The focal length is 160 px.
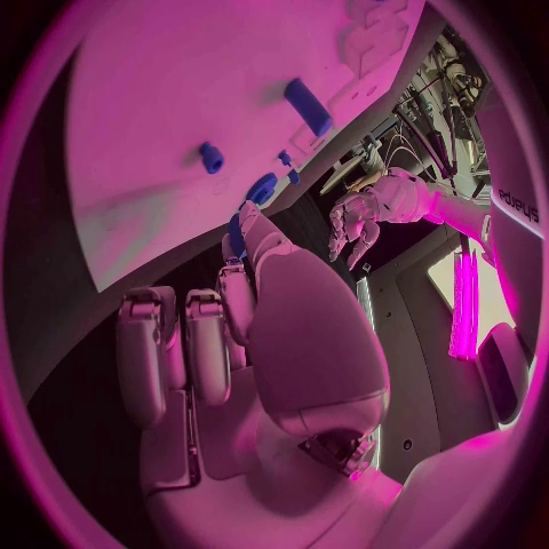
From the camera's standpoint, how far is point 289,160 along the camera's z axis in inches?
7.68

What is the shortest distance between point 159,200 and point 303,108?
12.0 centimetres

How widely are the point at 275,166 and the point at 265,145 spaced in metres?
0.079

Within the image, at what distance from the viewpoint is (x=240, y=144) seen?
0.108 metres

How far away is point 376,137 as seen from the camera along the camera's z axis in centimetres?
87.0

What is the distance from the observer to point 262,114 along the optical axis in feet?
0.296

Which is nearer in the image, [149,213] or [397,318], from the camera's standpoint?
[149,213]

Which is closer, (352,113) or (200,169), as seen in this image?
(200,169)

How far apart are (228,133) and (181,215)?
91 mm

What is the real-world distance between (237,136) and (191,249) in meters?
0.211

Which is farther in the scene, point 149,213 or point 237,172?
point 237,172

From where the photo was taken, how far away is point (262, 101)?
0.252ft

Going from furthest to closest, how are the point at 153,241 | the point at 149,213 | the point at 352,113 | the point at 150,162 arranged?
the point at 352,113, the point at 153,241, the point at 149,213, the point at 150,162

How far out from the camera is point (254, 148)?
0.131 m

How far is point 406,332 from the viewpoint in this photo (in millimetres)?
1288

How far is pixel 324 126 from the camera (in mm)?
80

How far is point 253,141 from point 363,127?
43.7cm

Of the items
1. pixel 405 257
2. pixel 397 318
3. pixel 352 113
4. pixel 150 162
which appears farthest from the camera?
pixel 405 257

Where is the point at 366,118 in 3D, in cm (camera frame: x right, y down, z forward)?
(25.2, -32.7, 27.7)

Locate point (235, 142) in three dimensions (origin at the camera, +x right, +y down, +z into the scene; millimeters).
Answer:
(-27, -80, 99)

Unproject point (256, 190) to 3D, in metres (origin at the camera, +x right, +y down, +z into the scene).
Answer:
(-0.020, -0.101, 0.220)

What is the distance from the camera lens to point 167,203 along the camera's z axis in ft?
0.359

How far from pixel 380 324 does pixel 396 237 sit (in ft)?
4.678
